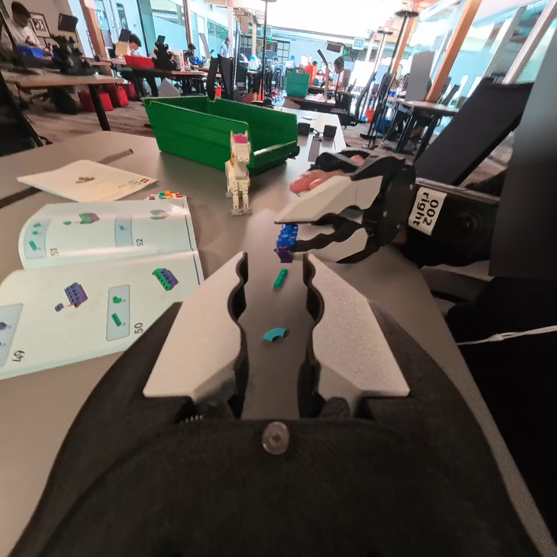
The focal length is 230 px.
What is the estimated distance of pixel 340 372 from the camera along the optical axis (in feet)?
0.222

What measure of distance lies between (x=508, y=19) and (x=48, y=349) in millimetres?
7400

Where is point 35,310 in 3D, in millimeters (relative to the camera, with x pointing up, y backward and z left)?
(-27, -199, 207)

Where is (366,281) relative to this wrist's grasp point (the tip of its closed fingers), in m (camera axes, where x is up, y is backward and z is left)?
(-0.019, -0.135, -0.108)

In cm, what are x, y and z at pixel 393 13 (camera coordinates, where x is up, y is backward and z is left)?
(532.1, -469.2, -230.4)

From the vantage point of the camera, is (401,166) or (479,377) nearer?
(401,166)

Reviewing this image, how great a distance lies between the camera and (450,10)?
4509 mm

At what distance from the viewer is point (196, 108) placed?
2.060ft

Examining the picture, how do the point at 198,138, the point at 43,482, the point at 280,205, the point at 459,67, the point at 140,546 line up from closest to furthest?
the point at 140,546
the point at 43,482
the point at 280,205
the point at 198,138
the point at 459,67

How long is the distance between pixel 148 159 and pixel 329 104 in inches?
138.86

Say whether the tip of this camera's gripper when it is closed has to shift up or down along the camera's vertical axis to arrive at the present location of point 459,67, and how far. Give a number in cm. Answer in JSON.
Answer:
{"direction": "up", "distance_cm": 407.4}

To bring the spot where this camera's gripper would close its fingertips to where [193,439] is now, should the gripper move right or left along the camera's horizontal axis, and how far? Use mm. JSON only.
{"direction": "left", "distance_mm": 18}

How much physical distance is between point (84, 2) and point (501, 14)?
7.671 m

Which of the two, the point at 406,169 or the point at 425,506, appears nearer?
the point at 425,506

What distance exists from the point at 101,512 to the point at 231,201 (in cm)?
41.5

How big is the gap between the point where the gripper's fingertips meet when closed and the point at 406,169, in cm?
14.6

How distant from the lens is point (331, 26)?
4785mm

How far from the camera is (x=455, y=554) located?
1.45 inches

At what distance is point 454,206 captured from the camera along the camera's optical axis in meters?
0.197

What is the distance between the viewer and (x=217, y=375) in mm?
67

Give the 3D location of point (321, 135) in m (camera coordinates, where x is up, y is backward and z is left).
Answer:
(0.881, -1.441, -0.262)

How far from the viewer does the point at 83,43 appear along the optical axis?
190.66 inches

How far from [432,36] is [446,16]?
1.017ft

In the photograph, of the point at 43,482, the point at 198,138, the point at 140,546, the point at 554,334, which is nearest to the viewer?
the point at 140,546

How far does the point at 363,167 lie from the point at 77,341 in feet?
0.863

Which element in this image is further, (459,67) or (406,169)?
(459,67)

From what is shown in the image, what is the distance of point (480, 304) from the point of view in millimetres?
282
